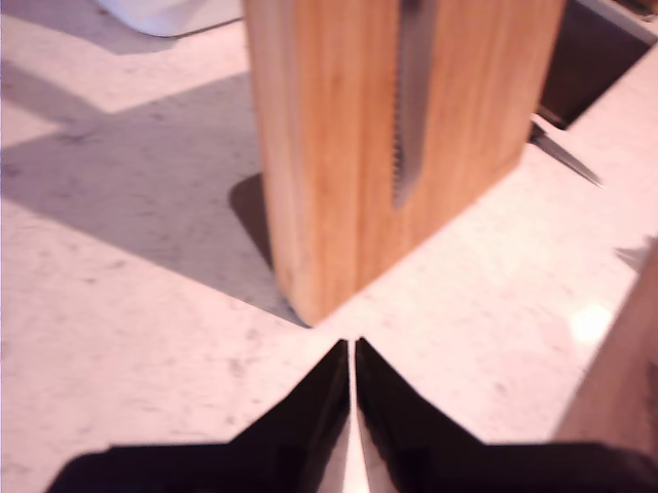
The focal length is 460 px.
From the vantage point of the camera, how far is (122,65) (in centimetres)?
40.5

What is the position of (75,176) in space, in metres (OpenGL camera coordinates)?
(-0.184, 0.056, -0.325)

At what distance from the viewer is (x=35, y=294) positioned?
270 mm

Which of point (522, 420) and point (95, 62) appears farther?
point (95, 62)

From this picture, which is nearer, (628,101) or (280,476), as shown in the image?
(280,476)

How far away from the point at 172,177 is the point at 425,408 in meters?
0.301

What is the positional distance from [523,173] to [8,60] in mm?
450

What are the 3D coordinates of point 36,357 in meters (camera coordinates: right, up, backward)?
(-0.162, -0.054, -0.249)

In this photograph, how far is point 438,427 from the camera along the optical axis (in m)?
0.084

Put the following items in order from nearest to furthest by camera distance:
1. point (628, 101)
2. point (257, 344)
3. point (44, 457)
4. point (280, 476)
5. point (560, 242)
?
point (280, 476) → point (44, 457) → point (257, 344) → point (560, 242) → point (628, 101)

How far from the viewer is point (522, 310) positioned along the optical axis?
331 mm

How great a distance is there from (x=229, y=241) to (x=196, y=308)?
0.181ft

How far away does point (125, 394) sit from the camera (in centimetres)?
24.7

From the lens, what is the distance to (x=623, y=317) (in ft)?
1.137

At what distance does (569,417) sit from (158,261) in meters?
0.275

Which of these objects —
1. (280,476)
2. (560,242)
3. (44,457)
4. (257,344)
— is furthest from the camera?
(560,242)

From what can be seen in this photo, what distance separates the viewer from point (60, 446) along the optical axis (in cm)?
22.7

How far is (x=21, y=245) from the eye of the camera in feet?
0.939

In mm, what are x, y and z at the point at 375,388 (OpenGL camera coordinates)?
(7, -28, -99)

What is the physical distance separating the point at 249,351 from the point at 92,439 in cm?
8.8

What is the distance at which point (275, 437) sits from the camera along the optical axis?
0.266 ft

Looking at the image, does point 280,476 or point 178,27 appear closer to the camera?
point 280,476

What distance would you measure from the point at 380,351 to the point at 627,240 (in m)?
0.255
